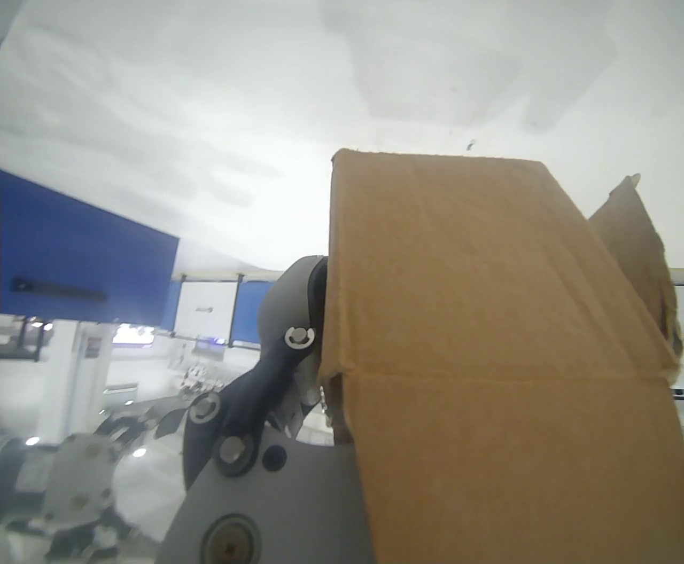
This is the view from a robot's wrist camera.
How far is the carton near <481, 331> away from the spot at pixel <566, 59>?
It comes to 6.7 inches.
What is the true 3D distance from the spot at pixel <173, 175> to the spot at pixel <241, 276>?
That's roughly 159.6 inches.
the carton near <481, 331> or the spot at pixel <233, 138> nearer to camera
The carton near <481, 331>, it seems.
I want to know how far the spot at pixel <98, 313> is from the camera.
Its depth is about 18.7 inches.
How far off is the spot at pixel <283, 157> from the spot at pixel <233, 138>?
Around 1.8 inches, point to point.
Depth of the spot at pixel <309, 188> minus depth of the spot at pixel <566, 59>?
It's 6.5 inches farther away.
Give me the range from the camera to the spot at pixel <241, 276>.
Close to 162.6 inches.
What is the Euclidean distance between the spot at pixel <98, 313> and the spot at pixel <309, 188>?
Straight line: 19.6 inches.
